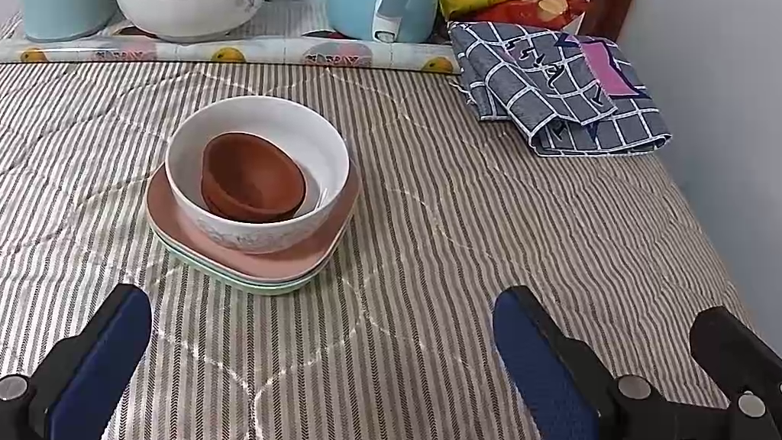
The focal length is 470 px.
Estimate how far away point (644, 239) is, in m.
0.393
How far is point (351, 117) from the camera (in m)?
0.480
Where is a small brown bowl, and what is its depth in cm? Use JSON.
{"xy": [251, 180], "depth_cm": 32.5}
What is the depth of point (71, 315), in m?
0.282
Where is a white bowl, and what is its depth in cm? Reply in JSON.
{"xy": [289, 125], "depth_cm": 35.2}
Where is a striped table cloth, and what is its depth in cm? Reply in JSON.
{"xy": [340, 435], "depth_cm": 25.1}
